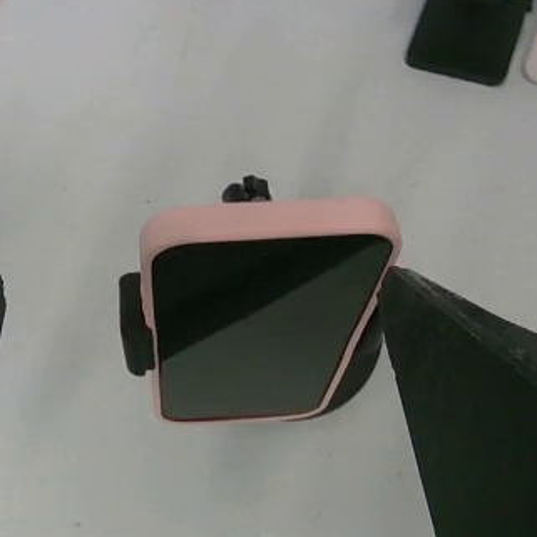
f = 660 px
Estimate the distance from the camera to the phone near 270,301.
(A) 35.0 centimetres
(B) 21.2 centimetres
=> B
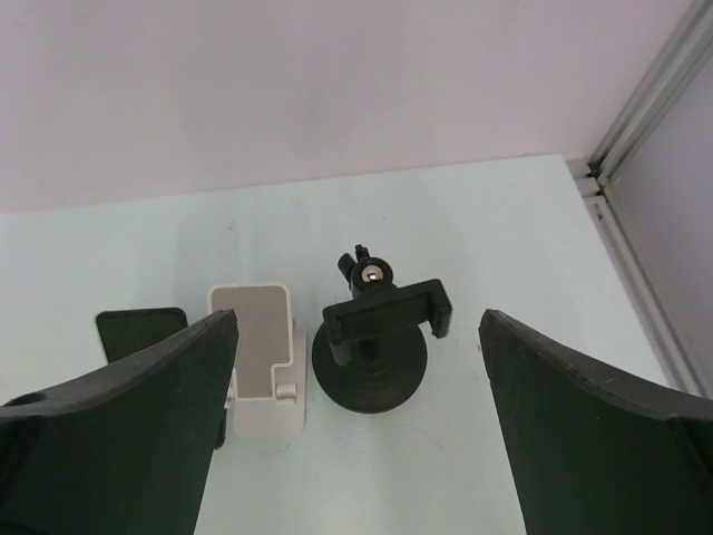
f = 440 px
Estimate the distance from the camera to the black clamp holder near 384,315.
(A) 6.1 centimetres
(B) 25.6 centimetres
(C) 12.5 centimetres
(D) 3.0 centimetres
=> B
